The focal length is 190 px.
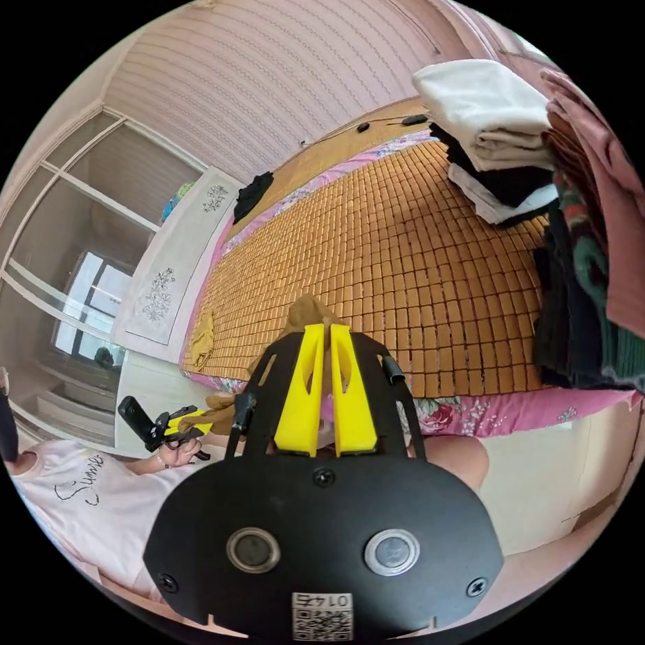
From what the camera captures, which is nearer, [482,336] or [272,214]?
[482,336]

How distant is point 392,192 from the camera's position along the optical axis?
0.501 metres

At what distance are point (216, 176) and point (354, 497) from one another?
2.361m

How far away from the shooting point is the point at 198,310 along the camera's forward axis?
47.64 inches

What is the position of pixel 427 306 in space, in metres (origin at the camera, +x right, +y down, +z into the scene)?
(0.200, -0.032, 0.338)

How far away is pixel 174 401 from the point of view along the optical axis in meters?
1.240

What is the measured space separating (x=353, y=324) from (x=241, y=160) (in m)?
1.978

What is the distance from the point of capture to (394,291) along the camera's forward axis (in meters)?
0.393

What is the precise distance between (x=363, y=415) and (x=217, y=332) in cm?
95.0

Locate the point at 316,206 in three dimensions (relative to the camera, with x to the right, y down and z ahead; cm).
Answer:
(-2.6, -48.5, 73.1)

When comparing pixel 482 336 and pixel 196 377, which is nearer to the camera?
pixel 482 336

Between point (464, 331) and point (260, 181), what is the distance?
6.270 ft

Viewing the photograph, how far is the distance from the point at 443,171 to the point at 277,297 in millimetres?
673

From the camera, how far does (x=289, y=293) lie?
1.995ft

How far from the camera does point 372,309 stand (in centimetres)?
41.0

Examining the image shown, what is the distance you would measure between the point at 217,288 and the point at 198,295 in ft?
1.438

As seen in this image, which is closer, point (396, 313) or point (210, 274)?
point (396, 313)

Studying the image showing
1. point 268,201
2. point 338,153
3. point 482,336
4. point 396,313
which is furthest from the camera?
point 268,201

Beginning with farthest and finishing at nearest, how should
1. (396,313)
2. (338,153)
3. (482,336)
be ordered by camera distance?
1. (338,153)
2. (396,313)
3. (482,336)

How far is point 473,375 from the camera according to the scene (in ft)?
0.811

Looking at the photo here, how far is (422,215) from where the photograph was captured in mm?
411

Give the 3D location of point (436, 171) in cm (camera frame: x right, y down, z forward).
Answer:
(34.2, -45.7, 42.1)

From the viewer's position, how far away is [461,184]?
336 mm
